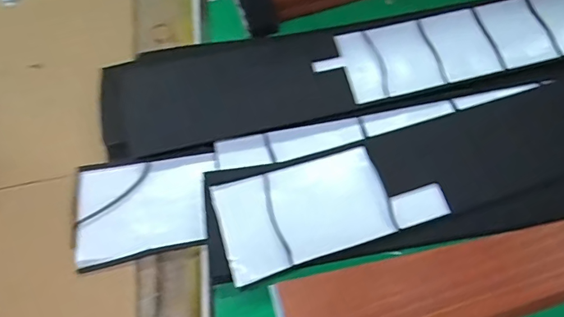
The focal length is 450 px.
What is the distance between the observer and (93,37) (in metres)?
0.553

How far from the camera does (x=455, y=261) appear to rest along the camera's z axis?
32.6cm

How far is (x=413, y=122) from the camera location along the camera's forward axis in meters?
0.451

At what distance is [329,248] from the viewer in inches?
15.39

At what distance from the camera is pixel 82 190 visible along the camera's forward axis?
1.475 feet

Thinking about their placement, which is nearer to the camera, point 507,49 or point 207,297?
point 207,297

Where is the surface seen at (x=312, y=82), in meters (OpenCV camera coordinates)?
(0.033, -0.078, 0.461)

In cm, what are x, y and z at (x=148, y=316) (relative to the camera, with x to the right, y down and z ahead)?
(-11.3, 13.7, 40.4)

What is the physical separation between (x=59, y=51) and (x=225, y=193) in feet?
0.932

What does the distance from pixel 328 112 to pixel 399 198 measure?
0.388 feet

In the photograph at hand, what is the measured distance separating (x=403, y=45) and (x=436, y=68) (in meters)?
0.044

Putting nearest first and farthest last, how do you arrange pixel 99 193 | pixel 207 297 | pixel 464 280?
pixel 464 280 < pixel 207 297 < pixel 99 193

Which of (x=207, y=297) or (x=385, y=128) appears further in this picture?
(x=385, y=128)

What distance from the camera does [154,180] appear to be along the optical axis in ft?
1.480

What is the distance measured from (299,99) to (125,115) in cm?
16.9

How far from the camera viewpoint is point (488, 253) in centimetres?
32.7

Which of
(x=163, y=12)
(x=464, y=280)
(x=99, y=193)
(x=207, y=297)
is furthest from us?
(x=163, y=12)

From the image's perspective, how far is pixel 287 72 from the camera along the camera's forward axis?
0.462m

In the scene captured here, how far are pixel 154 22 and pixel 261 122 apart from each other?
0.202 m

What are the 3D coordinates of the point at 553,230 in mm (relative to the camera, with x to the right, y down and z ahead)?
(214, 57, 329)

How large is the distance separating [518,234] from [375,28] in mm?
265

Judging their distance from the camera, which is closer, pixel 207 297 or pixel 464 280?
pixel 464 280

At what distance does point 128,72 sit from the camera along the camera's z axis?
1.515 ft
